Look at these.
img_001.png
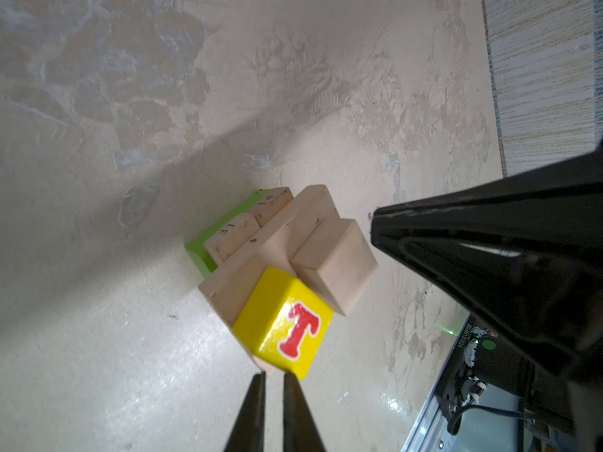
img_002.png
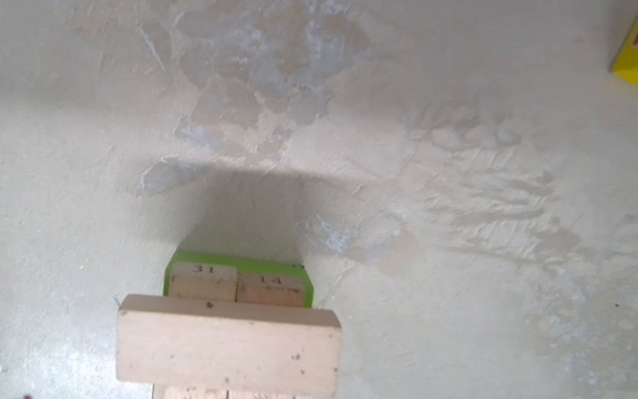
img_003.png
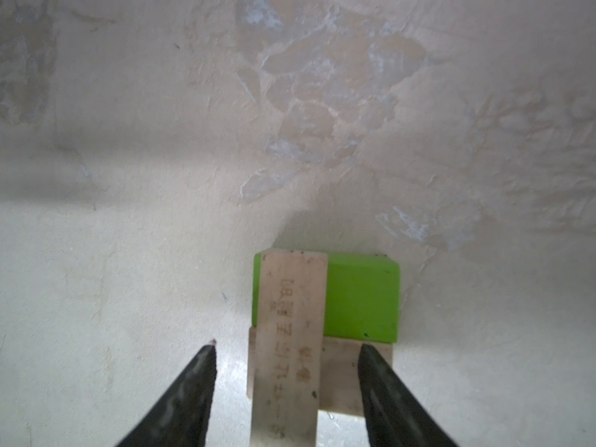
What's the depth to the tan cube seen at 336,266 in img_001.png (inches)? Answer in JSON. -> {"answer_in": 4.3}
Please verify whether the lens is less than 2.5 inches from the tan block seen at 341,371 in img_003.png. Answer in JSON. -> {"answer": false}
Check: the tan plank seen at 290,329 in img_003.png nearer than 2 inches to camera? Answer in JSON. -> {"answer": false}
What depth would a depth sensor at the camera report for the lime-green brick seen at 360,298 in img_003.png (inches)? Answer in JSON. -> {"answer_in": 4.0}
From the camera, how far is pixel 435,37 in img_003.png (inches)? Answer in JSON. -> {"answer_in": 5.0}
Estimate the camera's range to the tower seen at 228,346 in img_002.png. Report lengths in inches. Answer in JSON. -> {"answer_in": 5.3}
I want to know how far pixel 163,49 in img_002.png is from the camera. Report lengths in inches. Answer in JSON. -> {"answer_in": 6.7}
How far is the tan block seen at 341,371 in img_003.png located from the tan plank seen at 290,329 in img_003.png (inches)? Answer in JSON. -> {"answer_in": 1.2}
